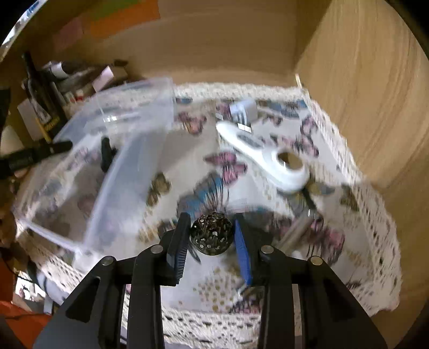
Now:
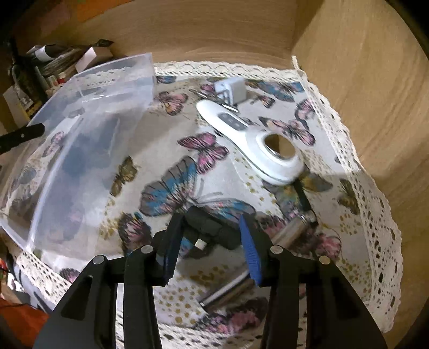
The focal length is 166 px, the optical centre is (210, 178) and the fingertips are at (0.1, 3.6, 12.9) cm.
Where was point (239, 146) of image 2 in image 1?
[256, 161]
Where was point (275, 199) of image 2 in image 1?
[288, 204]
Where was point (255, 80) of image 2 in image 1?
[264, 100]
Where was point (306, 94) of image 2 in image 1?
[309, 111]
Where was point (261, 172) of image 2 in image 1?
[275, 182]
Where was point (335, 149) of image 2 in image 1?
[336, 159]
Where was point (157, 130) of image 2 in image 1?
[183, 149]
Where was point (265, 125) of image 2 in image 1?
[276, 141]
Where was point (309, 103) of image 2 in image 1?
[312, 119]
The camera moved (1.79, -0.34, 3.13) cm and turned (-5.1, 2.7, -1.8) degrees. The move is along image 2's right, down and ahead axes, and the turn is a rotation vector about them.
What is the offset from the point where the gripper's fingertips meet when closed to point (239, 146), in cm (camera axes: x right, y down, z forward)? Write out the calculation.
Same point in image 1: (256, 161)
Lens distortion: too large to triangulate
Depth by eye ≈ 15.5 cm
Right of the camera = (x - centre x) · depth / focal length = (239 - 210) · 15.5 / 166 = 2.7 cm
Down from the camera = (y - centre y) · depth / focal length = (146 - 178) · 15.5 / 166 = -3.0 cm
From the fingertips = (right, down, depth) - fingertips = (2.7, -3.0, 15.5) - (0.1, 3.6, 12.9) = (2.6, -6.6, 2.6) cm
Between the fingers? no
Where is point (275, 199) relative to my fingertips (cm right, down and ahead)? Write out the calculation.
Same point in image 1: (288, 204)
Lens distortion: small
Without the rotation = (288, 204) rotated by (5.1, -2.7, 1.8) degrees = (277, 191)
Disparity in y = 191 - 199 = -8 px, too small to triangulate
Depth by eye ≈ 13.7 cm
Right of the camera ≈ 5.7 cm
Down from the camera ≈ 1.8 cm
From the fingertips = (right, down, depth) - fingertips = (5.7, 1.8, 13.7) - (0.1, 3.6, 12.9) = (5.6, -1.8, 0.8) cm
Between the fingers? no
